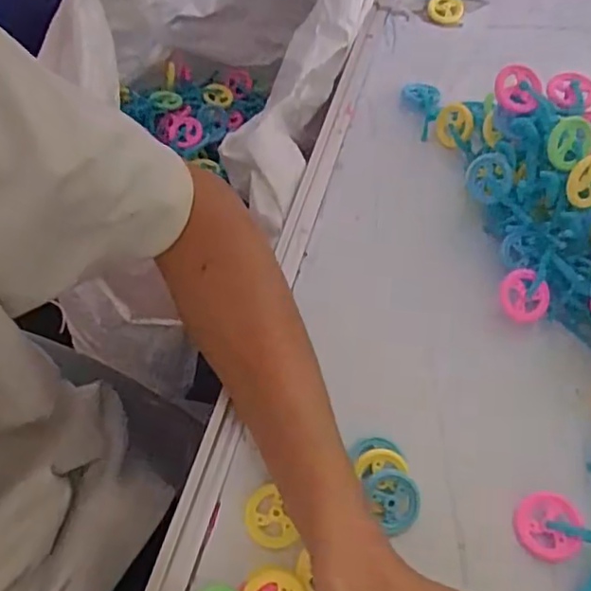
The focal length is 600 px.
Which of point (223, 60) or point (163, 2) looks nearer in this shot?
point (163, 2)

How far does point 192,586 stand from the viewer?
0.286m

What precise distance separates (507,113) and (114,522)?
0.351 meters

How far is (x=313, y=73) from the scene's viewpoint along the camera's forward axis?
46.2 cm

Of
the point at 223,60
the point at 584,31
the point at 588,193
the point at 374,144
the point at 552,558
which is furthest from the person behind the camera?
the point at 223,60

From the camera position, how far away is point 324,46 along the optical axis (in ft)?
1.563

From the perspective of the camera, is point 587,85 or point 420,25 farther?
point 420,25

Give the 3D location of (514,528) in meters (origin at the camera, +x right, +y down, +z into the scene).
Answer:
(0.106, 0.112, 0.293)

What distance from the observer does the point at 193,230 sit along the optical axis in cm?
31.3

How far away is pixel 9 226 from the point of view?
26.0cm

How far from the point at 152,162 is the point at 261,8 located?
358 mm

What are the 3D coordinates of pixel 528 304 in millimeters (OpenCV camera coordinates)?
(135, 5, 344)

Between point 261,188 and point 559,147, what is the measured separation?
0.619ft

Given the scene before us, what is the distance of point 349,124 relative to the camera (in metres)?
0.442

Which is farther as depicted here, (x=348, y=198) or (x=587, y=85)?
(x=348, y=198)

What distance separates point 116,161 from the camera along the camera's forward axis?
0.285 metres

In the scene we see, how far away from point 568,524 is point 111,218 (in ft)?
0.858

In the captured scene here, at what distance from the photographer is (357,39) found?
488 millimetres

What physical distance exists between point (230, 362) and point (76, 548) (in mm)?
169

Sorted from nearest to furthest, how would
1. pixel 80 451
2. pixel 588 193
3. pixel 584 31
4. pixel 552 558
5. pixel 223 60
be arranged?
pixel 552 558 → pixel 588 193 → pixel 80 451 → pixel 584 31 → pixel 223 60

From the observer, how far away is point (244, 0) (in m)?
0.580

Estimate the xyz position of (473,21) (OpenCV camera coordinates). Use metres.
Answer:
(0.159, -0.245, 0.521)

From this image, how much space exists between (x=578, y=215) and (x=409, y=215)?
0.119 metres
